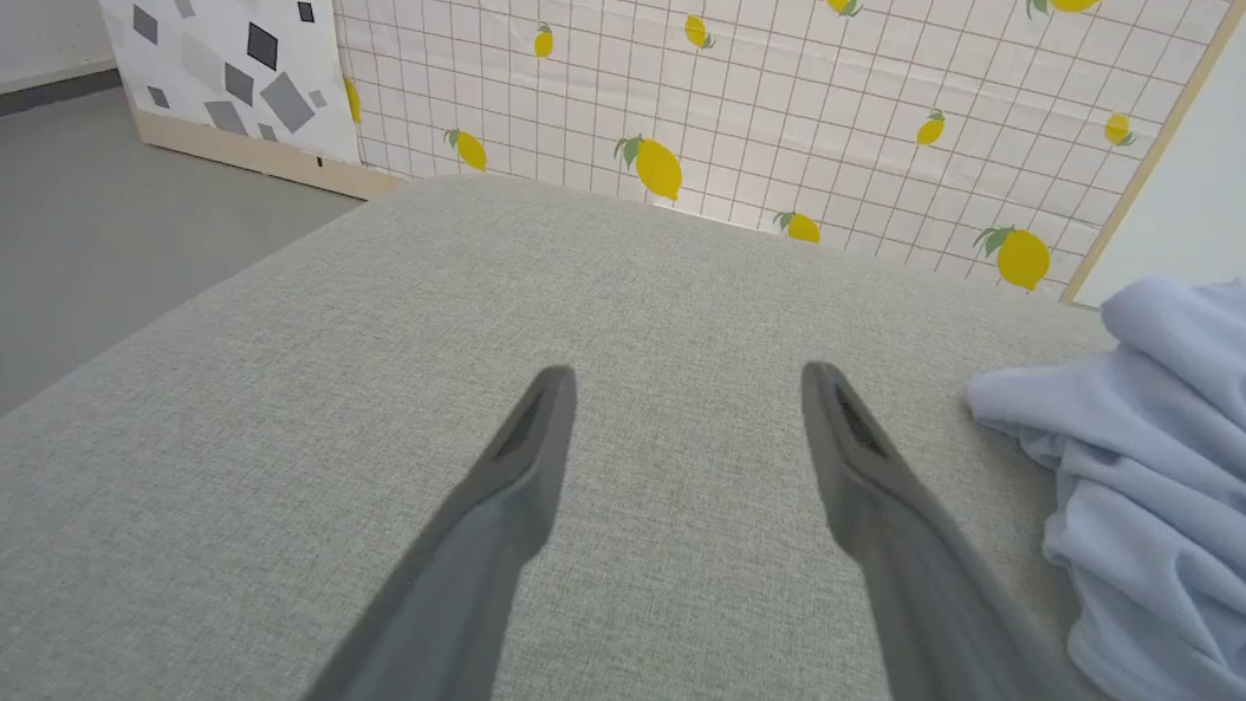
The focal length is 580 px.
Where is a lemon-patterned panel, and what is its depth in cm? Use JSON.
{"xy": [740, 78], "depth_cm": 84.8}
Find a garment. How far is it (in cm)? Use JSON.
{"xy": [1222, 492], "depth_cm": 17.7}
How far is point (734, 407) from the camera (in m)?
0.26
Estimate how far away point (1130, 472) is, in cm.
19.0
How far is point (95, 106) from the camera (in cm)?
137.9
